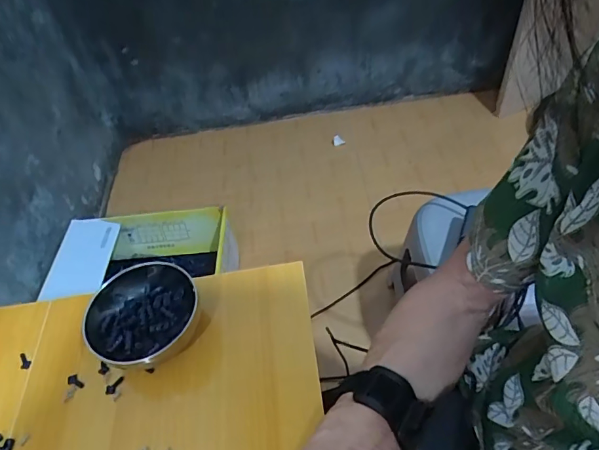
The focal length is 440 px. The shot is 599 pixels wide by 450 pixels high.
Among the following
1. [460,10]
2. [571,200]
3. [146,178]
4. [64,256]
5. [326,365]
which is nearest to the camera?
[571,200]

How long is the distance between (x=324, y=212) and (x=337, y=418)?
1.002 m

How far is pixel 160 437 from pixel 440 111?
4.312ft

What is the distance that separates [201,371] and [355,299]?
0.658 meters

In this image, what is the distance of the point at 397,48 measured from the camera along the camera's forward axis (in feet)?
4.288

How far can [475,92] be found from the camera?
141.5cm

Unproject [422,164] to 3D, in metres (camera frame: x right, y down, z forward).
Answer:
(0.402, -0.196, 1.432)

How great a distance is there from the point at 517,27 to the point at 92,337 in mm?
1368

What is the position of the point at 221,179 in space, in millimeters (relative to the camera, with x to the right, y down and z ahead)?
(-252, -146, 1408)

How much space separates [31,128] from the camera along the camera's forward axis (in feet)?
3.628

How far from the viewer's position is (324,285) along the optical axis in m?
1.065

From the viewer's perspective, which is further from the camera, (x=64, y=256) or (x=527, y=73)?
(x=527, y=73)

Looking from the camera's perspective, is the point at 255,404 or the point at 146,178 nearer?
the point at 255,404

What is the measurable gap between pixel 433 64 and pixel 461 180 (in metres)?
0.378

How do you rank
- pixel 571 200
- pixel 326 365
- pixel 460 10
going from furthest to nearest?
1. pixel 460 10
2. pixel 326 365
3. pixel 571 200

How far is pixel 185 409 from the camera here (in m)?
0.413

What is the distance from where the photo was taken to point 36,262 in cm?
103.4

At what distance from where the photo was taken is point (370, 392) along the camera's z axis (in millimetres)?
332

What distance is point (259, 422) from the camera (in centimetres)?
39.6

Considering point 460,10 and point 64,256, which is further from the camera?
point 460,10

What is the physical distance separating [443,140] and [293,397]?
3.996 ft

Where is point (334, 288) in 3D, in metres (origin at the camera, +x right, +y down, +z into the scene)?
(0.084, 0.153, 1.050)

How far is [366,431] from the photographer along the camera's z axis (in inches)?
12.41
